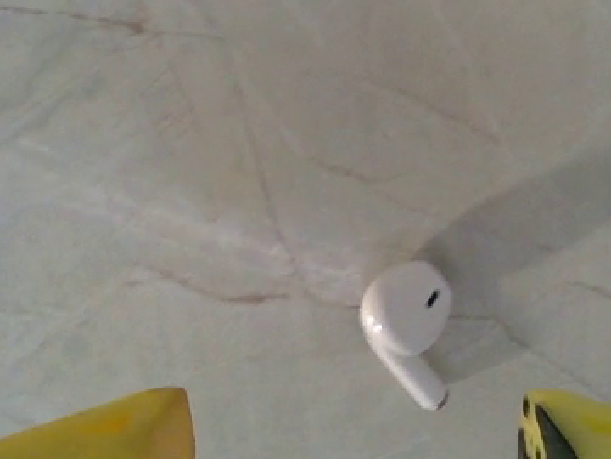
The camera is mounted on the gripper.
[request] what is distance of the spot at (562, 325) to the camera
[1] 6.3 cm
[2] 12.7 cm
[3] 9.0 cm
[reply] [2]
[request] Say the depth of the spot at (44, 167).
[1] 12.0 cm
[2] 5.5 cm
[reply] [1]
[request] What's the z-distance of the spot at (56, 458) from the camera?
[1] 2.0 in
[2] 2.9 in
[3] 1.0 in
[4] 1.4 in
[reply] [2]
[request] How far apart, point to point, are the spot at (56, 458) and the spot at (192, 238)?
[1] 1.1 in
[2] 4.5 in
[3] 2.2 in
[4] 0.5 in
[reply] [3]
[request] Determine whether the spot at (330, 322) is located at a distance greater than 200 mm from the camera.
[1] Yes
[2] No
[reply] [2]
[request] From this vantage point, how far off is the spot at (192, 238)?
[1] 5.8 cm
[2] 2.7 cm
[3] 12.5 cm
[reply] [3]
